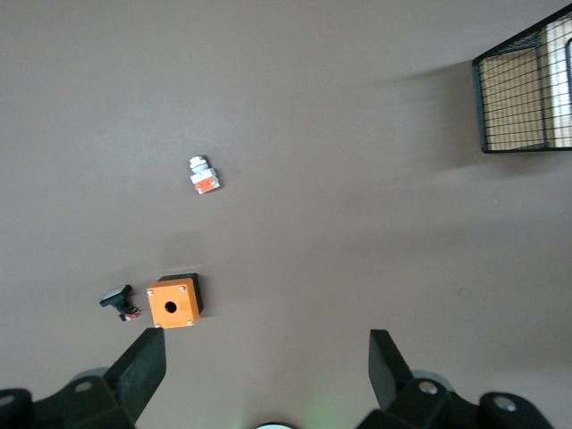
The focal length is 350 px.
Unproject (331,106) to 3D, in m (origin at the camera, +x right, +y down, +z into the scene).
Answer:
(0.073, -0.192, 0.594)

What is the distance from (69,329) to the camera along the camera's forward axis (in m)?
0.680

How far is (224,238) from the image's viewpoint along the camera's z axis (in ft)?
2.098

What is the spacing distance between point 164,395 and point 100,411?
28.15 inches

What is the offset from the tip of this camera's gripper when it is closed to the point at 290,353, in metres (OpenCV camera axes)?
(0.013, 0.202, 0.512)

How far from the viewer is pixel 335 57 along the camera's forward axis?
580 mm

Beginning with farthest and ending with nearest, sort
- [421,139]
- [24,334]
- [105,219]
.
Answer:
1. [24,334]
2. [105,219]
3. [421,139]

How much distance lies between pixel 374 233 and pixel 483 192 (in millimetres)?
205

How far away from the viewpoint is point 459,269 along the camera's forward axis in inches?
25.09

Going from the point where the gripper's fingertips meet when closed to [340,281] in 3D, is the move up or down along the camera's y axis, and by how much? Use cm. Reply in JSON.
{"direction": "down", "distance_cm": 5.7}

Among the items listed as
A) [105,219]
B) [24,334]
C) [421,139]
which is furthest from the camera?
[24,334]

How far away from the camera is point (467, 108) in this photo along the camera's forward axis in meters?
0.589

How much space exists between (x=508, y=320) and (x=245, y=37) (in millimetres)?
702

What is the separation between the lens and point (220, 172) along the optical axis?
619 mm

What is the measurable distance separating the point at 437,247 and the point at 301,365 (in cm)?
34.5

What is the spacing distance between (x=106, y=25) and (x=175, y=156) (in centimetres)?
24.4

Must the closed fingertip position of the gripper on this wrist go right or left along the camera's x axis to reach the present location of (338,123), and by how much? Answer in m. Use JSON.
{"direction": "right", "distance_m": 0.096}

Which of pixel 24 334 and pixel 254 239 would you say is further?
pixel 24 334

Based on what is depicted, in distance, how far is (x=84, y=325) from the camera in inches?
26.70

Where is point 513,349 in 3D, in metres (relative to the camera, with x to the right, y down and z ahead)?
(0.433, 0.252, 0.661)

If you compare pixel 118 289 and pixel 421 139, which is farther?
pixel 118 289

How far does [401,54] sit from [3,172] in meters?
0.739

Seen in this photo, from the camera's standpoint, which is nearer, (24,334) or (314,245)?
(314,245)

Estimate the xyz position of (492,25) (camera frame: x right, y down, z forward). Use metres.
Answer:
(0.334, -0.318, 0.565)

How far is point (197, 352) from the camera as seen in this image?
682 millimetres

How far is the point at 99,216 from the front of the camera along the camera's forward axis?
25.14 inches

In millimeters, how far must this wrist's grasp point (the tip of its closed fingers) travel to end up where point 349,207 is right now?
481
